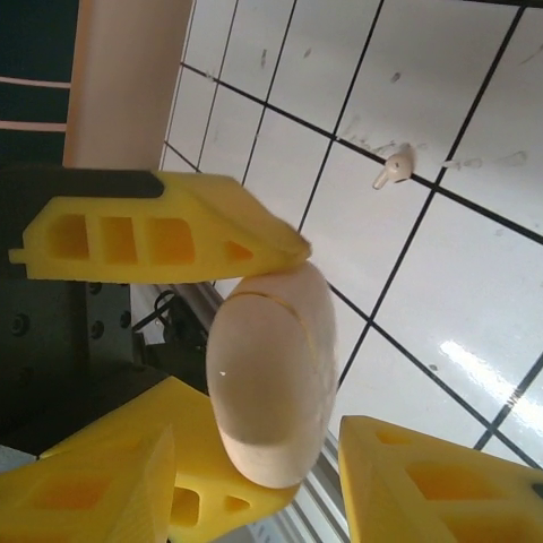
- In order to align with the glossy white tile at pixel (432,50), should the arm translate left or right?
- Right
- Along the approach axis only, how far from the fingertips to the glossy white tile at pixel (432,50)?
- About 9.2 inches
